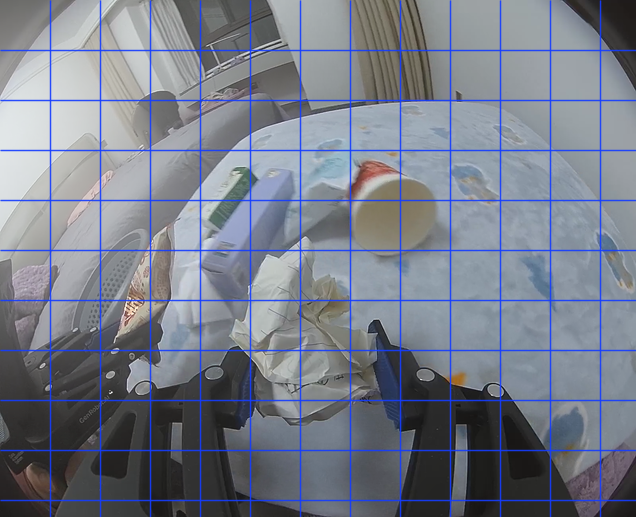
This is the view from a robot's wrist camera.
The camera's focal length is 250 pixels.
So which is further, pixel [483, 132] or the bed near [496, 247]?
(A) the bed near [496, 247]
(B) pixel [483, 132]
(B) pixel [483, 132]
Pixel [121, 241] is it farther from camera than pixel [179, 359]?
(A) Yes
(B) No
(A) Yes
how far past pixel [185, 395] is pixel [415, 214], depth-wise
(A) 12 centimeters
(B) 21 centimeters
(A) 12 centimeters
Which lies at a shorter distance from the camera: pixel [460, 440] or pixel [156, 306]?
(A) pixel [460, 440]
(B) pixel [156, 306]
(A) pixel [460, 440]
